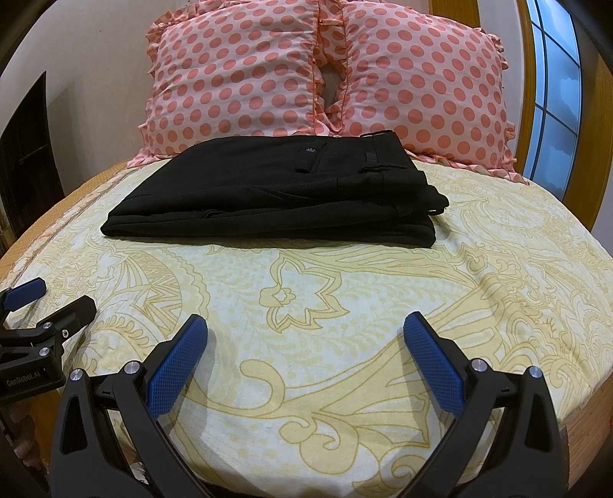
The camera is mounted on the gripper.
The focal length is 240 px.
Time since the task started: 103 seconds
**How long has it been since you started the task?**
It has been 103 seconds since I started the task.

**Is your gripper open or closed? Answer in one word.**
Open

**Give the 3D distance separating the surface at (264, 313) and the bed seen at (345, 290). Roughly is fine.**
5 cm.

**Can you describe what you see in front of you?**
I see a bed with a pale yellow, floral-patterned cover and two frilled polka-dot pillows at the far end. A folded black garment or piece of fabric lies in front of the pillows. My gripper's blue-padded fingers are at the bottom of the view, and there is a window with blue panes on the right.

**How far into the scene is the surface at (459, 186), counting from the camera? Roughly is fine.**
27 cm.

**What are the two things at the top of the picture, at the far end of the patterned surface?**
They are two pillows with frilled edges and a polka-dot pattern.

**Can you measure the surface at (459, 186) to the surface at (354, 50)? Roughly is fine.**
35 cm.

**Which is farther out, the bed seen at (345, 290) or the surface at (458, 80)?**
The surface at (458, 80).

